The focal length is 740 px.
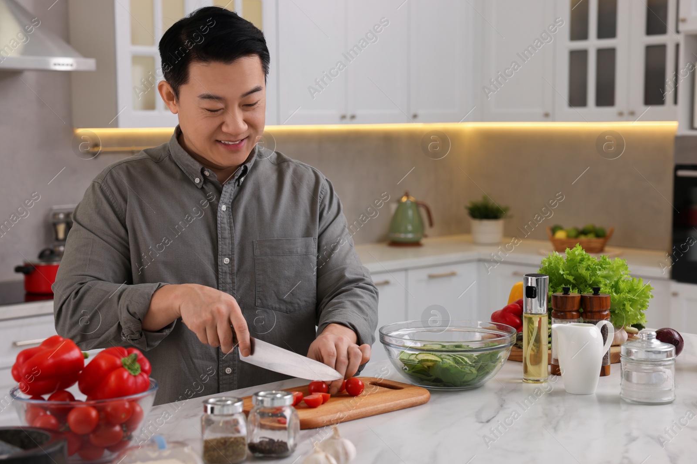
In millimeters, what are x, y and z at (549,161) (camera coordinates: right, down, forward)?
(1109, -390, 4074)

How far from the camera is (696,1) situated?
122 inches

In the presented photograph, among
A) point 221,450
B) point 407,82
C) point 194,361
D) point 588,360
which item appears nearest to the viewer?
point 221,450

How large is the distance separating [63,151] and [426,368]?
7.09 feet

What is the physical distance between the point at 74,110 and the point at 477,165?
2.39m

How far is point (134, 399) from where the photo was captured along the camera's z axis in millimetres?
967

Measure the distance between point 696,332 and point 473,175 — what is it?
174 cm

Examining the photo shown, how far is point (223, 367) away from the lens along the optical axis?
1641mm

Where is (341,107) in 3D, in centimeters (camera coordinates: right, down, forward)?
(-3, -59, 349)

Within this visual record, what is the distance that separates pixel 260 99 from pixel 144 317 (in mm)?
501

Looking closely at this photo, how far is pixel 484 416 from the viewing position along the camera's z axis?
4.12ft

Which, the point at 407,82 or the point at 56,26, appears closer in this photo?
the point at 56,26

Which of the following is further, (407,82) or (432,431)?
(407,82)

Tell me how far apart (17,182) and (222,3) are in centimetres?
109

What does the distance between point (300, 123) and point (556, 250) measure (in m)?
1.43

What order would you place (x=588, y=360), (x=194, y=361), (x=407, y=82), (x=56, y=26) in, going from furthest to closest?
(x=407, y=82)
(x=56, y=26)
(x=194, y=361)
(x=588, y=360)

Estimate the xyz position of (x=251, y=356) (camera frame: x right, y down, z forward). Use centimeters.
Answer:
(-16, 21, 126)

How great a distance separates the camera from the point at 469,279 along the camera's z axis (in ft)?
12.4

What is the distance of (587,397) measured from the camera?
4.49 feet

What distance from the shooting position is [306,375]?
1.30 metres

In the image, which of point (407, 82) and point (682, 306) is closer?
point (682, 306)

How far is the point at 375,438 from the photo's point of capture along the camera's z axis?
1.14m

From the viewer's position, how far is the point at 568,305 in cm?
147
